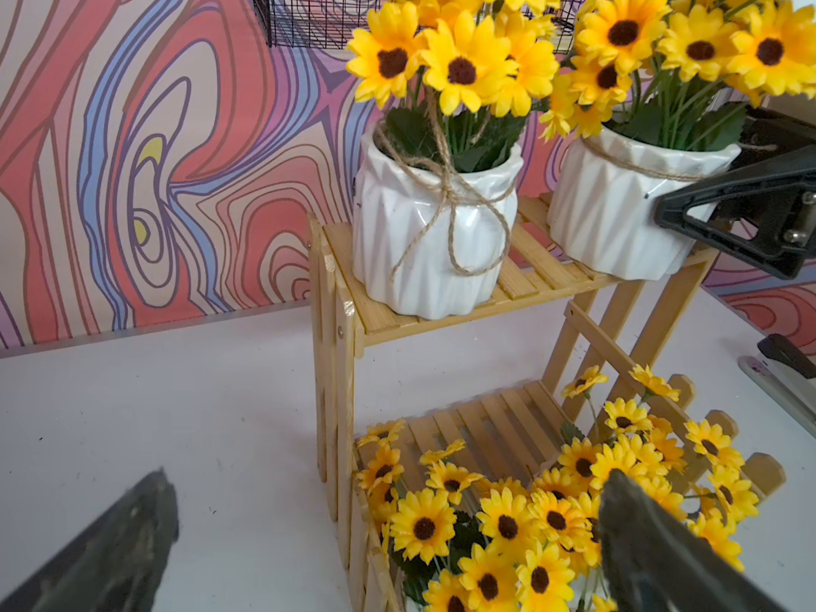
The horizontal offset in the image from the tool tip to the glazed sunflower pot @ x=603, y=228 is 14 centimetres right.
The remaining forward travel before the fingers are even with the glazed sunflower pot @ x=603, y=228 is 18 centimetres.
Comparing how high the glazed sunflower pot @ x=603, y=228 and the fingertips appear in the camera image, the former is higher.
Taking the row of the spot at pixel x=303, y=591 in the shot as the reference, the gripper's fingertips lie above it.
